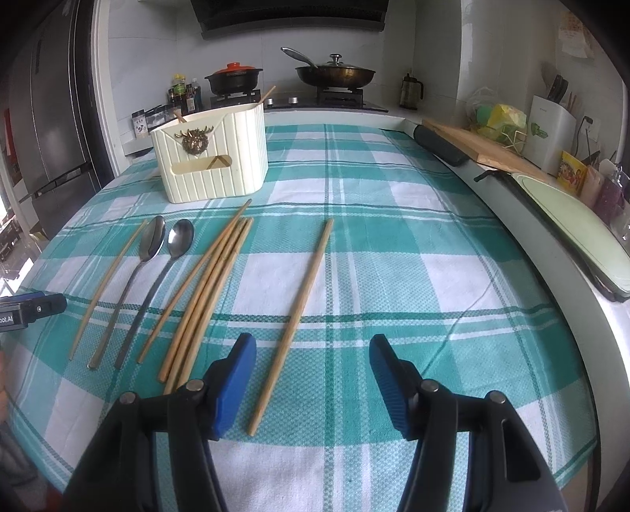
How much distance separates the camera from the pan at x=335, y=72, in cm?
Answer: It's about 70.3 cm away.
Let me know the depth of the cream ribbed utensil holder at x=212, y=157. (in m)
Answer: 0.296 m.
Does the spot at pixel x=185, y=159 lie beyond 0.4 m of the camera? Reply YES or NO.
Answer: NO
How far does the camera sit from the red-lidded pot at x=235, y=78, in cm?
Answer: Somewhere near 75.0 cm.
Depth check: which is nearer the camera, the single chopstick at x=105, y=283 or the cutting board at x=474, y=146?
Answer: Closer: the single chopstick
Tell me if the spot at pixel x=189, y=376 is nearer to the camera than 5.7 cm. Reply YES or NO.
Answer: NO
